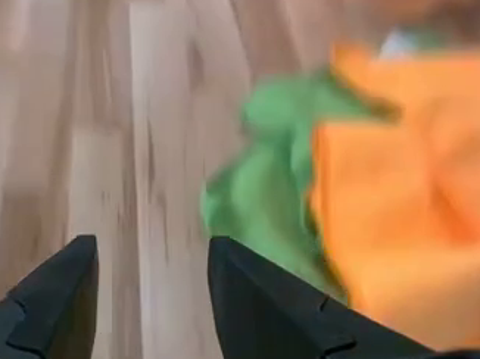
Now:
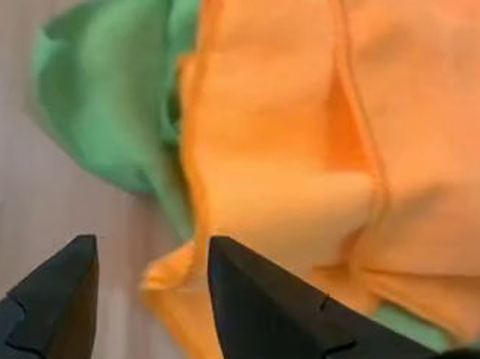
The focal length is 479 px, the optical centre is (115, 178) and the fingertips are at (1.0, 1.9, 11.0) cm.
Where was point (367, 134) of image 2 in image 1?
[475, 217]
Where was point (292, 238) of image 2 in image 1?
[437, 307]
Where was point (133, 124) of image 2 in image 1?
[284, 245]
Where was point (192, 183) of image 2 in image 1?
[342, 280]
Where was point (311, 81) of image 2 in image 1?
[415, 187]
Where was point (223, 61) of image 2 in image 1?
[339, 185]
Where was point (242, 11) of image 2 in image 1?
[344, 147]
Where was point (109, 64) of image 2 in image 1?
[255, 206]
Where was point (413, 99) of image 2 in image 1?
out of view
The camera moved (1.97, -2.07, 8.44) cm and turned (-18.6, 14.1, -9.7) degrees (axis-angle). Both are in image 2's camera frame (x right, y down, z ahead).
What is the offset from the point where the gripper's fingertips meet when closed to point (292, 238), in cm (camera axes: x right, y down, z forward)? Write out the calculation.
In image 1: (437, 307)
Lens distortion: small
With the camera's turn undone = (437, 307) rotated by (18.6, -14.1, 9.7) degrees = (269, 178)
Disparity in y = 178 - 238 = -60 px
Pixels from centre = 178 - 178 = 0 px
Depth = (focal length * move down - pixels from centre * move ahead) / disparity = (479 * (-2.07) - 0 * 8.44) / (-60) = (-991.53 - 0) / (-60) = -991.53 / (-60) = 16.5 cm
Right of the camera = (x - centre x) * depth / focal length = (292 - 115) * 16.5 / 479 = 6.1 cm
Down from the camera = (y - centre y) * depth / focal length = (238 - 178) * 16.5 / 479 = 2.1 cm
From the fingertips = (right, down, depth) - fingertips = (6.1, 2.1, 16.5) - (1.0, 1.9, 11.0) = (5.1, 0.2, 5.5) cm
Between the fingers? no
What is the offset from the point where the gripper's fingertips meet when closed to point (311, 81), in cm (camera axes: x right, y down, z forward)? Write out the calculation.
In image 1: (415, 187)
Lens distortion: small, but the point shifts too little to triangulate reliably
Depth by eye: about 19.6 cm
Right of the camera = (x - centre x) * depth / focal length = (311 - 115) * 19.6 / 479 = 8.0 cm
Down from the camera = (y - centre y) * depth / focal length = (81 - 178) * 19.6 / 479 = -4.0 cm
From the fingertips = (right, down, depth) - fingertips = (8.0, -4.0, 19.6) - (1.0, 1.9, 11.0) = (7.0, -5.9, 8.6) cm
Between the fingers? no
